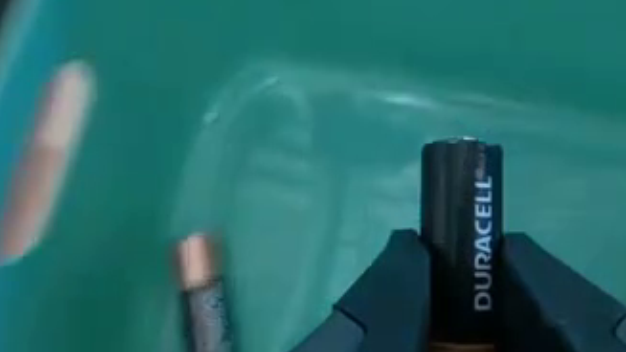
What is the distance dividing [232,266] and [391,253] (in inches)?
4.38

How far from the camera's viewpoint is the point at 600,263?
18.0 cm

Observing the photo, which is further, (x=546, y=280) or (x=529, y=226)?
(x=529, y=226)

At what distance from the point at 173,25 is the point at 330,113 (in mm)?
56

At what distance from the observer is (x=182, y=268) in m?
0.191

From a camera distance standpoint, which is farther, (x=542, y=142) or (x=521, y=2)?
(x=542, y=142)

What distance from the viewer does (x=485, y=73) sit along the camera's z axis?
0.191 meters

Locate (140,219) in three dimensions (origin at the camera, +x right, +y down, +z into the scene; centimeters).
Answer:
(-4.8, 1.2, 18.6)

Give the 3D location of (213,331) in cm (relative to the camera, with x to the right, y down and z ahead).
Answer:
(-2.8, 4.5, 18.6)

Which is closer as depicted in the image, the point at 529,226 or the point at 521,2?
the point at 521,2

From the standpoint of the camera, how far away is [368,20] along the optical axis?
0.186 m

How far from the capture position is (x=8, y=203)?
14.2 cm

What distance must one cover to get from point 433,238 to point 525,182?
0.351ft

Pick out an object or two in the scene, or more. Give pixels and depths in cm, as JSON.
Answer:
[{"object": "black-and-copper cylindrical battery", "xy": [460, 257], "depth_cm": 9.1}]

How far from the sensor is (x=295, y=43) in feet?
0.665

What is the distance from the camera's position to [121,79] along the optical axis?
165mm

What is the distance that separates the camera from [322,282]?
193 mm

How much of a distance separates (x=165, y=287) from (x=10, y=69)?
3.22 inches
